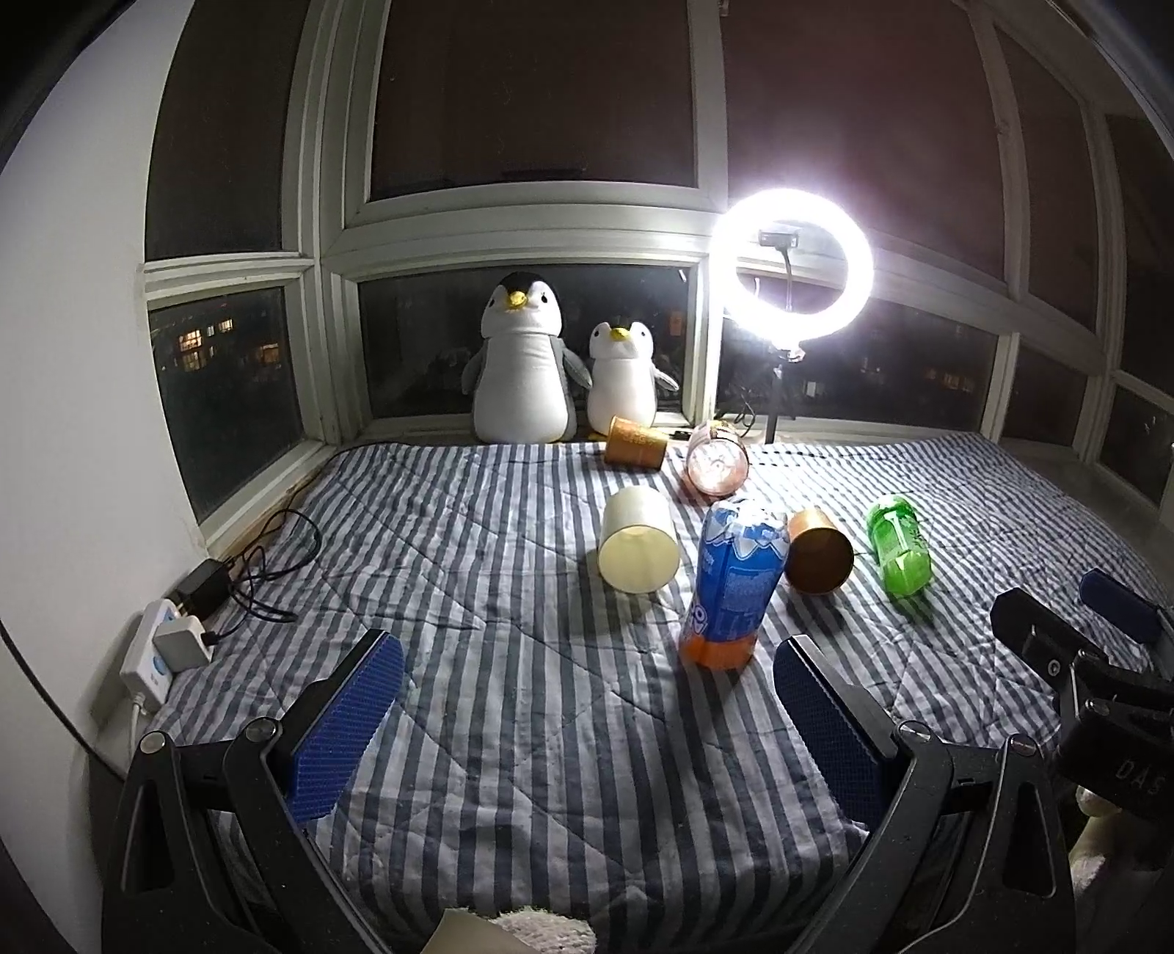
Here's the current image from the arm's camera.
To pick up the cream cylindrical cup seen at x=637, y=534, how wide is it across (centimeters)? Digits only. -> 6.8
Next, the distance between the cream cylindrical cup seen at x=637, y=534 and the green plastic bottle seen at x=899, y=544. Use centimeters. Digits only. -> 27.8
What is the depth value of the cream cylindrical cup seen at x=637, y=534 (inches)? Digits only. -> 15.5
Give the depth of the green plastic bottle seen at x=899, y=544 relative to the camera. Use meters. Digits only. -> 0.387
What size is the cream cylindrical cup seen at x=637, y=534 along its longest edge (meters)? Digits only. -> 0.107
